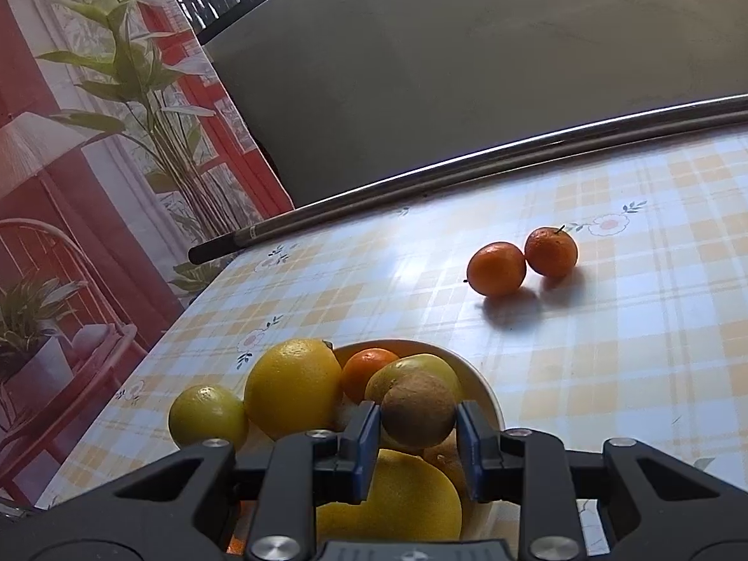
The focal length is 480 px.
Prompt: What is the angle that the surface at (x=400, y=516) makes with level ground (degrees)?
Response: 41

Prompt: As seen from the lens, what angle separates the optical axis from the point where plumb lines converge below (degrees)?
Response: 65

